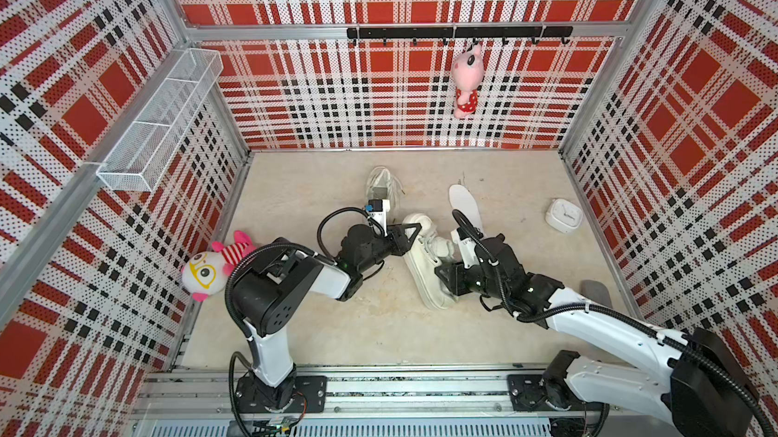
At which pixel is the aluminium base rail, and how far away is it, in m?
(361, 412), 0.741 m
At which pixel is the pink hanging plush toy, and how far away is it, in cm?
(466, 70), 91.4 cm
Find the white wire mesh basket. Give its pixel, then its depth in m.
(137, 160), 0.699 m
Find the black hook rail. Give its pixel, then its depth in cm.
(442, 32), 90.2 cm
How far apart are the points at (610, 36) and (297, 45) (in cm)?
88.0
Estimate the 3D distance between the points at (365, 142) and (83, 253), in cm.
85.8
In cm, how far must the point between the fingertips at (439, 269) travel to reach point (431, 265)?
2.5
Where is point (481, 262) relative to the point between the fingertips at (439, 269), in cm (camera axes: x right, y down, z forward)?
5.2, -5.9, -18.1
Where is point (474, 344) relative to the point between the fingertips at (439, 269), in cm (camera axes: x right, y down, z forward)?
8.3, 18.1, 0.0
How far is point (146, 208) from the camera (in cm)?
78.7
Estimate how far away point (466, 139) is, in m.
1.267
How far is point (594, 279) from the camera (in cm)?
92.7
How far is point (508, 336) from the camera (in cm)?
83.7
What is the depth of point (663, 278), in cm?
83.5
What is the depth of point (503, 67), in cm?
103.5
